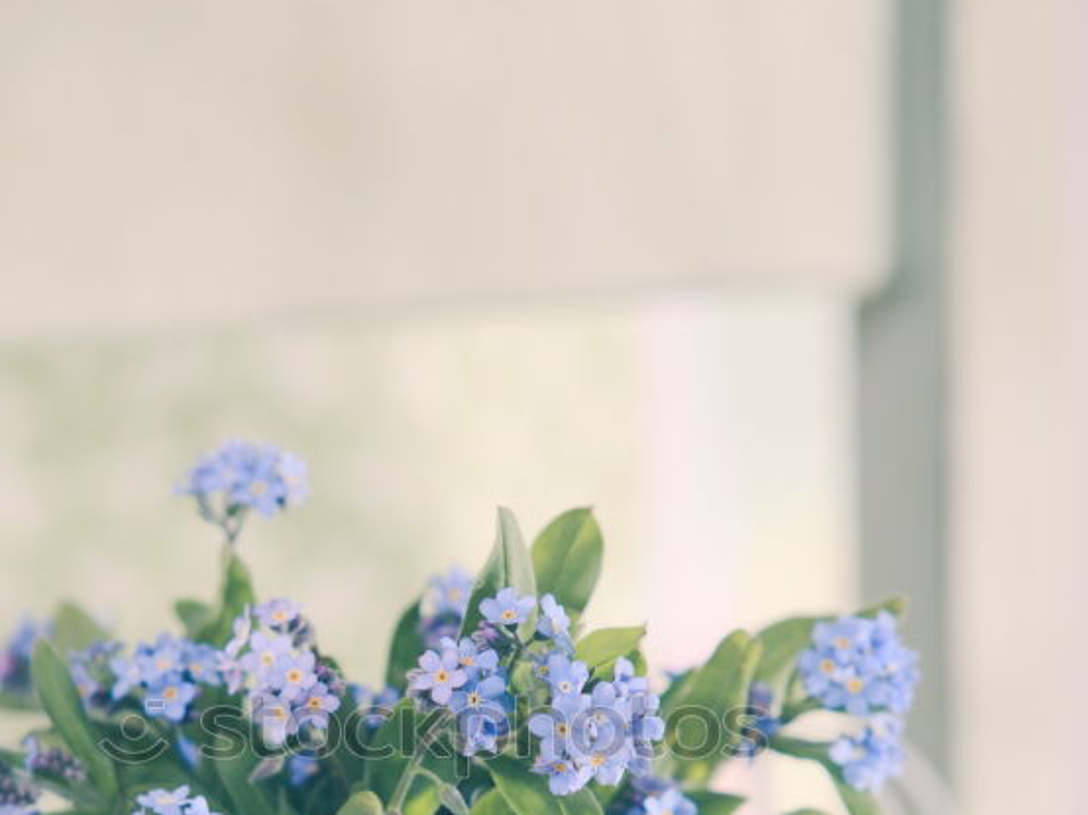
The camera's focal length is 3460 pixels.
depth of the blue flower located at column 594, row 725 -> 21.1 inches.
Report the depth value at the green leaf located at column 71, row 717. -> 22.4 inches.
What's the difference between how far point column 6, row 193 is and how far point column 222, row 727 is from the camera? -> 9.4 inches.
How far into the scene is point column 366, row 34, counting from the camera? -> 32.3 inches.
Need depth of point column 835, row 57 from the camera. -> 33.3 inches.
